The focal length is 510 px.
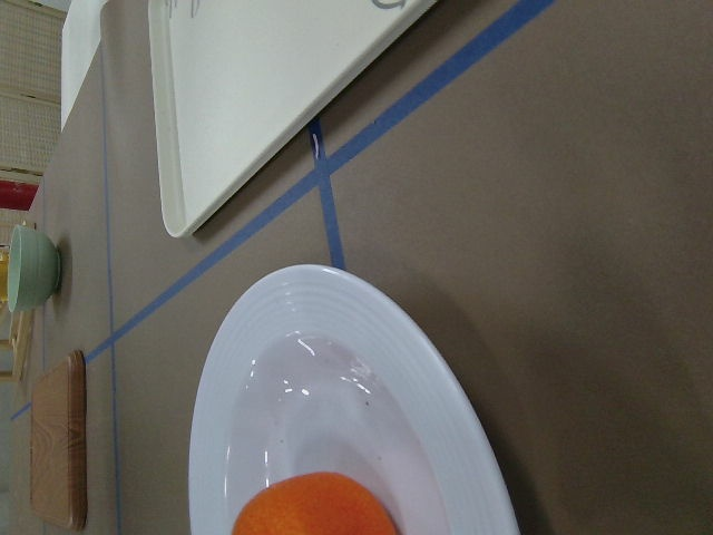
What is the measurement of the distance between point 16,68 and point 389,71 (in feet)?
7.335

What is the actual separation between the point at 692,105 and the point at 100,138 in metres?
0.659

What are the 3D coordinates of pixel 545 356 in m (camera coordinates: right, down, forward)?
(0.063, 0.030, 0.173)

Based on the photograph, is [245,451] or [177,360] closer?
[245,451]

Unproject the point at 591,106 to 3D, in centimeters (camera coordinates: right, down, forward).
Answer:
(7.5, -5.1, 16.5)

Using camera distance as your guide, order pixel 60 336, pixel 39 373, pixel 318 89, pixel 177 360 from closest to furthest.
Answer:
pixel 318 89, pixel 177 360, pixel 60 336, pixel 39 373

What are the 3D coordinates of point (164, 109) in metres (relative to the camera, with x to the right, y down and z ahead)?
(-0.168, -0.135, 0.446)

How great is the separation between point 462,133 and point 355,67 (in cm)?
6.9

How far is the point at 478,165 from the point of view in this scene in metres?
0.198

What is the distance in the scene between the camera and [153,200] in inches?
19.00

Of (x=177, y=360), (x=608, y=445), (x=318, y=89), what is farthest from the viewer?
(x=177, y=360)

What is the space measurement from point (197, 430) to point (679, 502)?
0.784 feet

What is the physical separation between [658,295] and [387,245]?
116mm

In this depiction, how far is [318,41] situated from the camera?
282 millimetres

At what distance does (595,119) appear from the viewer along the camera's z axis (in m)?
0.164

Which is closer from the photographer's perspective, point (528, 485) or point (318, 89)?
point (528, 485)

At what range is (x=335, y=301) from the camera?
8.10 inches

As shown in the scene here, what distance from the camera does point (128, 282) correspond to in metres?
0.528

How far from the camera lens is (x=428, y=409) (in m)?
0.167

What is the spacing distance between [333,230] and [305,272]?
2.03 inches

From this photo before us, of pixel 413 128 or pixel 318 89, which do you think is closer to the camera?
pixel 413 128

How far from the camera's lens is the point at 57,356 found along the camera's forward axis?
79.2 cm

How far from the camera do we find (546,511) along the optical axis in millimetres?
170
